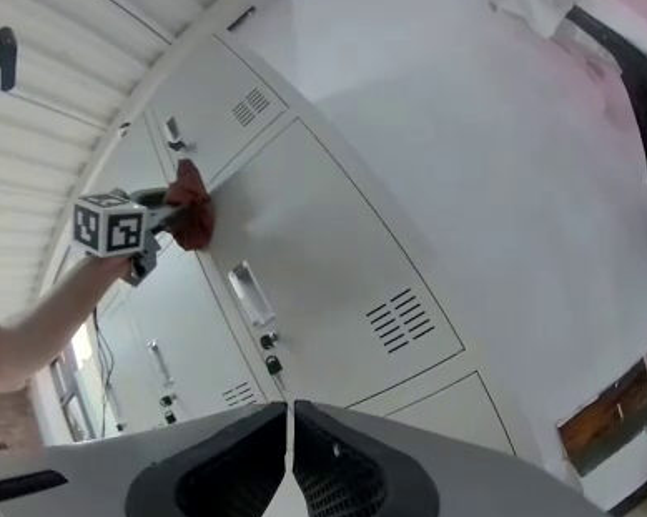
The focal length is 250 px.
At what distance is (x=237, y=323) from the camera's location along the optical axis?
0.378 m

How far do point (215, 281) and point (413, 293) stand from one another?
309 millimetres

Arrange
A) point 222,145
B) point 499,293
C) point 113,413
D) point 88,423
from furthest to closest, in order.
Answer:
1. point 88,423
2. point 113,413
3. point 222,145
4. point 499,293

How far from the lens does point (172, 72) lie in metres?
0.535

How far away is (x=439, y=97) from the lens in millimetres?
340

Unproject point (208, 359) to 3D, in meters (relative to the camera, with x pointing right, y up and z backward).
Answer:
(-0.199, -0.178, -0.390)

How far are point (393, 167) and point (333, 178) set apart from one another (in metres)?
0.086

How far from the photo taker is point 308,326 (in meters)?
0.340

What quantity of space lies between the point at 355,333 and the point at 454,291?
13.3 centimetres

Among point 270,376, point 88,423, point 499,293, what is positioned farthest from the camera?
point 88,423

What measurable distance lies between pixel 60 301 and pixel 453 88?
2.097 ft

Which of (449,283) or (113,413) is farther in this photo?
(113,413)

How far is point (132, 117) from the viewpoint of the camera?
3.889 ft

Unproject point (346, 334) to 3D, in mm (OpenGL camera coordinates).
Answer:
(32, -100, -323)

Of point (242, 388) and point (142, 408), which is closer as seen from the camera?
point (242, 388)

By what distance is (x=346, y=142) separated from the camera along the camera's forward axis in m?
0.354

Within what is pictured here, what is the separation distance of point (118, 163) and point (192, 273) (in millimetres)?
488

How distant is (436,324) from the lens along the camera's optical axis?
0.291 metres

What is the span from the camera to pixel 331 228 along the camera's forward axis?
34.6cm

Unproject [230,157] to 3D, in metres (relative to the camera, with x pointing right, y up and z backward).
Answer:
(-0.163, 0.187, -0.421)

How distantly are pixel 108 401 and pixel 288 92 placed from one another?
2.931 feet

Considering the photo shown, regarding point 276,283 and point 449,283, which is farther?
point 276,283

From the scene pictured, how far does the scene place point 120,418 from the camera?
46.9cm
